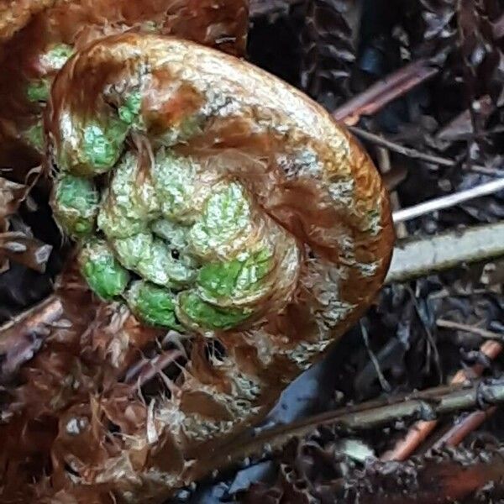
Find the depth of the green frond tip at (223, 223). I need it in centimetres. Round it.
24 centimetres.
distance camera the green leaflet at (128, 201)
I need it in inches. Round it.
10 inches.
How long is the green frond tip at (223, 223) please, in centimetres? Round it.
1 centimetre.
